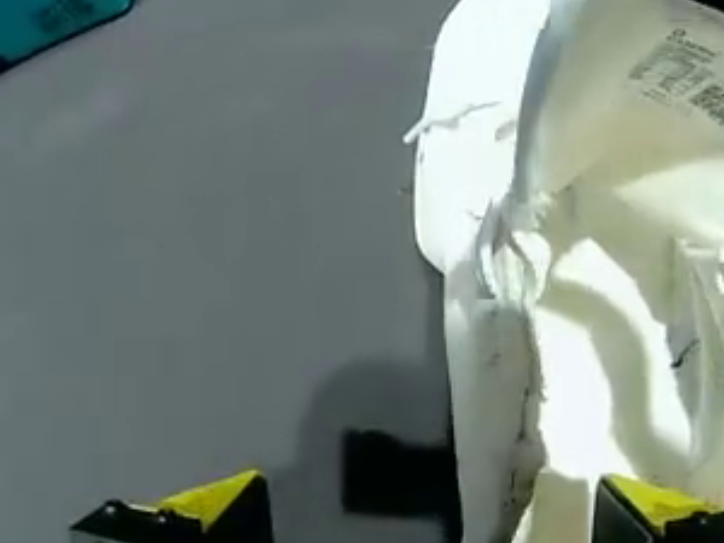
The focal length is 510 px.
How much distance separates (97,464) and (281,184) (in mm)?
164

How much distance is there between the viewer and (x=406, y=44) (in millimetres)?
230

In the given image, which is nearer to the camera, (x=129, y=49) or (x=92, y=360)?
(x=92, y=360)

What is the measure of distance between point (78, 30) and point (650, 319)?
0.382 m

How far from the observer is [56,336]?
0.789 feet

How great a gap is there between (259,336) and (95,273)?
10.5 cm

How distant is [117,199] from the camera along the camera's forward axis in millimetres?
249

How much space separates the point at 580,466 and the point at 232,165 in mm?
196

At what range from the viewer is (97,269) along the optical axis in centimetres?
24.2

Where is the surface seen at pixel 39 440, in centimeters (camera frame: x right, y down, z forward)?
(-18.3, 8.8, 23.1)

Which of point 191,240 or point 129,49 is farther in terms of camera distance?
point 129,49

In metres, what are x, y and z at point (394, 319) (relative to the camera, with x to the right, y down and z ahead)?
(0.013, 0.019, 0.201)

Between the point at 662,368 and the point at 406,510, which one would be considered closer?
the point at 662,368

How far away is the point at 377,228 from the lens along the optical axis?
0.692 ft

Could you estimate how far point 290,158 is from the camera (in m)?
0.229

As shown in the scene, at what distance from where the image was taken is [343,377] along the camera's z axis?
0.656 feet

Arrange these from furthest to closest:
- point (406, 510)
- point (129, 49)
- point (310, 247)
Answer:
point (129, 49) > point (310, 247) > point (406, 510)

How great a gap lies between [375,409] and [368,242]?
0.067 metres

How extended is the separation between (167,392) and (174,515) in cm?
14.0

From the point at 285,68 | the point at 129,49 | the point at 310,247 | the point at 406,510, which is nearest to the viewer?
the point at 406,510

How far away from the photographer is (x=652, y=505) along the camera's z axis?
0.259 feet

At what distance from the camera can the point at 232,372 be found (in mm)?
211

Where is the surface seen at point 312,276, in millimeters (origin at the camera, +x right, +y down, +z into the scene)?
(-21, 2, 213)
